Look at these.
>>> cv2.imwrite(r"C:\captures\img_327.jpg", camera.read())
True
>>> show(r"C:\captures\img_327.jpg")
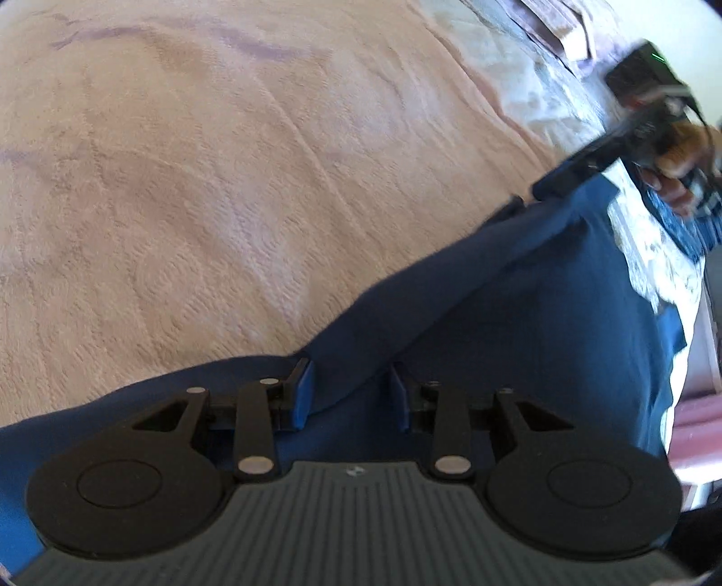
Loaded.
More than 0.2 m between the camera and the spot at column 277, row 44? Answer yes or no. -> yes
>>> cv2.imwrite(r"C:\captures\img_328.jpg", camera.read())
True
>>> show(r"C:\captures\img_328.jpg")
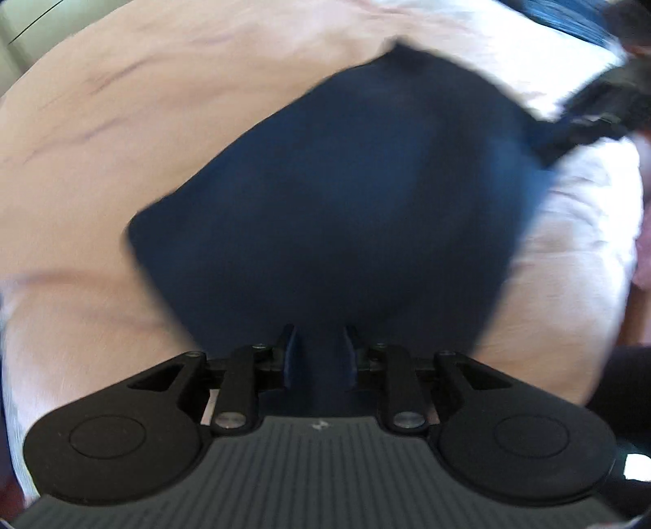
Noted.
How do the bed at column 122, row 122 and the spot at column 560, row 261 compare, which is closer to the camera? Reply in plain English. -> the spot at column 560, row 261
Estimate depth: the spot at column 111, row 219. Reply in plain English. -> 0.239 m, roughly.
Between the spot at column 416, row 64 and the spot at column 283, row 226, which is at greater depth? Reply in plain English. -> It's the spot at column 416, row 64.
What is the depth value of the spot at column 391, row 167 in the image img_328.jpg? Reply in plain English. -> 0.178 m or so.
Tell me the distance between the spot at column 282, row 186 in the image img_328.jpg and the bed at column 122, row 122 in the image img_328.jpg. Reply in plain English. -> ~0.290 m
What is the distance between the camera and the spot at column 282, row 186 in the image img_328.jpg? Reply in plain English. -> Close to 0.179 m.
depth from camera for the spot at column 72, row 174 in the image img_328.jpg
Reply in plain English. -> The depth is 0.271 m.
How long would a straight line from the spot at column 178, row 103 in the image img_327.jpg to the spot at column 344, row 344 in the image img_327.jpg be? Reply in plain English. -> ~0.201 m
